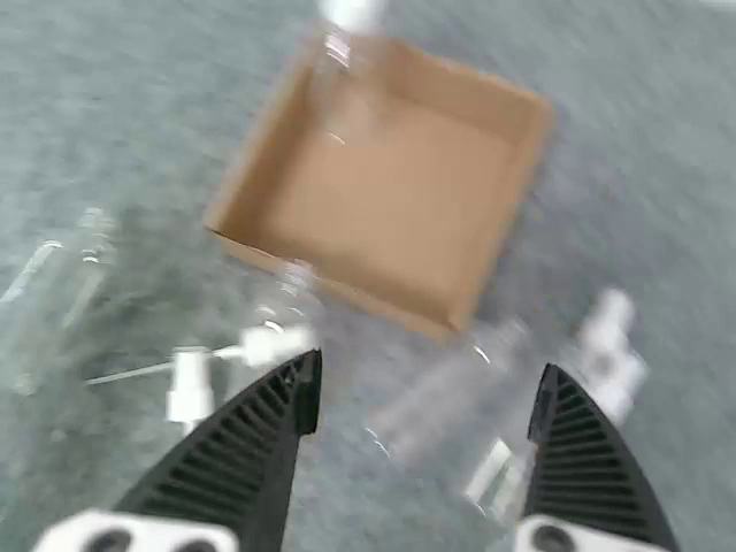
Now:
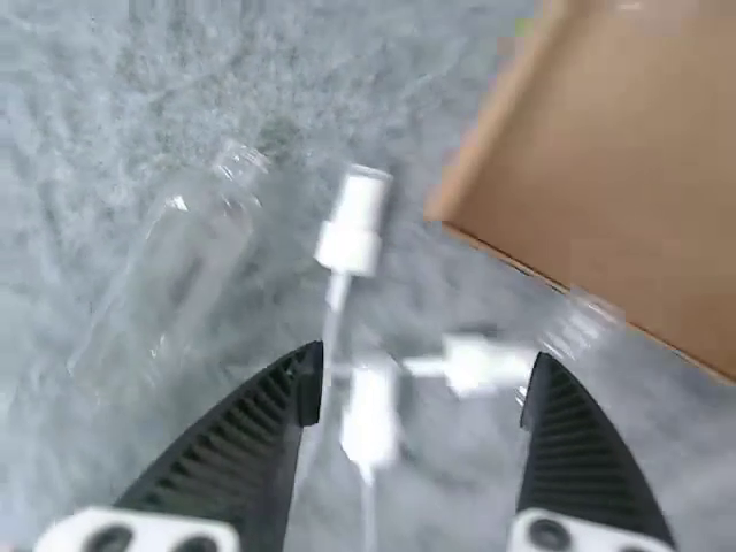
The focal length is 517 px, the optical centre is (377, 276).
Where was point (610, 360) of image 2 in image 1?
[353, 337]
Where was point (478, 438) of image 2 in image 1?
hidden
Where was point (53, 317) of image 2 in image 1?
out of view
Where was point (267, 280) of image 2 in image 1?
[117, 305]
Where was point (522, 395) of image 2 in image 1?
hidden
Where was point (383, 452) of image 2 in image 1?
hidden
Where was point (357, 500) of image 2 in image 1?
hidden
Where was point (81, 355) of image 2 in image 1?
out of view
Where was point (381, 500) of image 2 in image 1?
hidden
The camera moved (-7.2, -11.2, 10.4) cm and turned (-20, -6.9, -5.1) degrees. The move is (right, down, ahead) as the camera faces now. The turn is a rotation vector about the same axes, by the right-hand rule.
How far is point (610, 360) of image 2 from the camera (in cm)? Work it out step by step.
Same point in image 1: (353, 337)
Lens distortion: small
Without the rotation = (353, 337) rotated by (20, 6.9, 5.1) degrees = (419, 154)
Disparity in y = 154 − 360 = -206 px
Pixels from centre = 154 − 276 = -122 px
Depth = (focal length × move down − pixels from centre × move ahead) / disparity = (517 × (-11.2) − (-122) × 10.4) / (-206) = (-5790.4 − (-1268.8)) / (-206) = -4521.6 / (-206) = 21.9 cm
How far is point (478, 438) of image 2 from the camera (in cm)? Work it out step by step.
Same point in image 1: hidden, so can't triangulate
Estimated depth ≈ 22.9 cm
